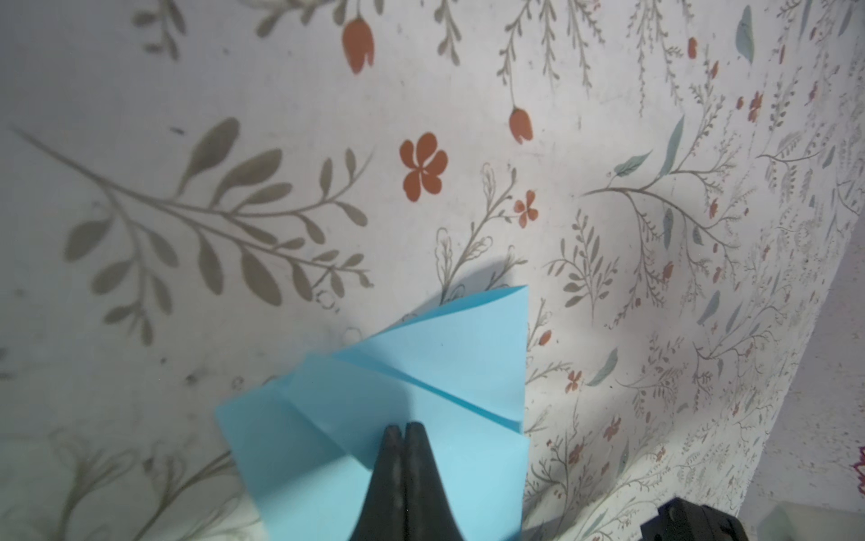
Question: Which direction, up or down in its own view, must the hand go to point right at the paper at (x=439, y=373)?
(1) down
(2) up
Answer: 2

Question: Relative to the gripper, is the paper on the left?
(1) No
(2) Yes
Answer: 1

Question: How far should I advance the hand so its fingertips are level with the paper? In cm, please.
Answer: 1.6 cm

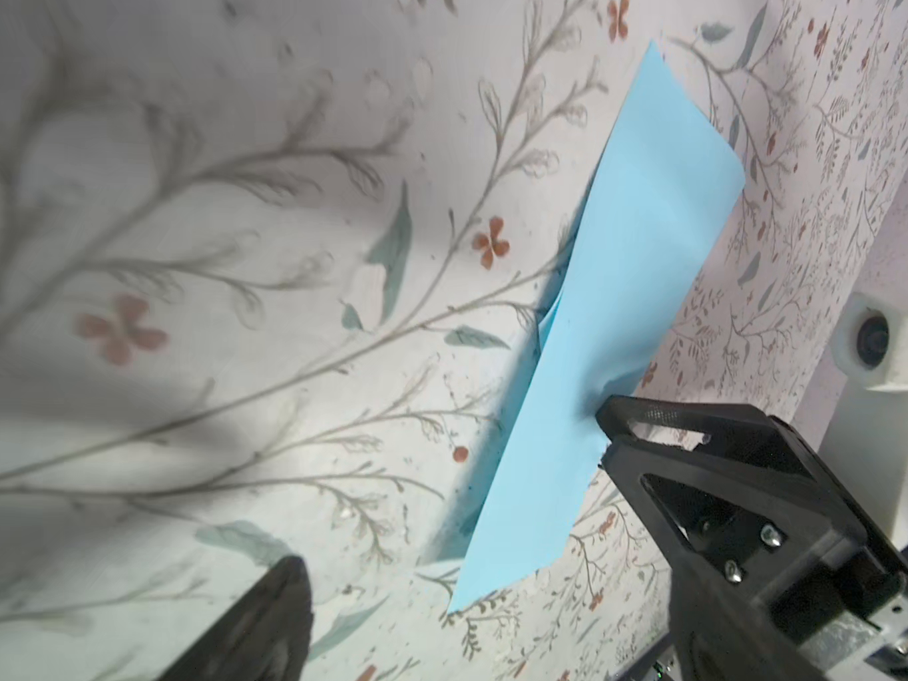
Question: Which direction, up or down in its own view, must the hand go to point right at the blue paper at (x=668, y=177)?
(1) up
(2) down
Answer: 1

Question: Relative to the gripper, is the blue paper at (x=668, y=177) on the left?
(1) Yes
(2) No
Answer: 2

Question: How far should I advance the hand so its fingertips are level with the blue paper at (x=668, y=177)?
(1) 13.1 cm
(2) 7.2 cm
Answer: 1

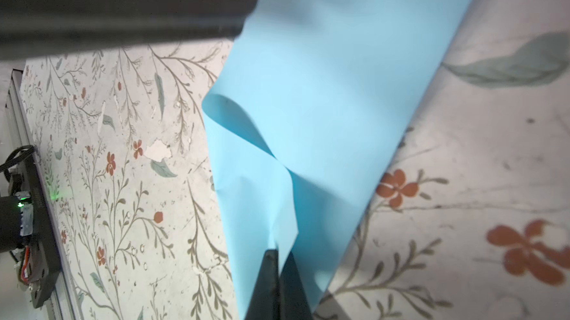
Question: Which direction, up or down in its own view, must the hand go to point right at the paper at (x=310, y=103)?
(1) down
(2) up
Answer: 2

Question: Relative to the gripper, is the paper on the left?
(1) No
(2) Yes
Answer: 1

Question: How far should I advance the hand so its fingertips are level with the paper? In cm, please.
Answer: 2.6 cm

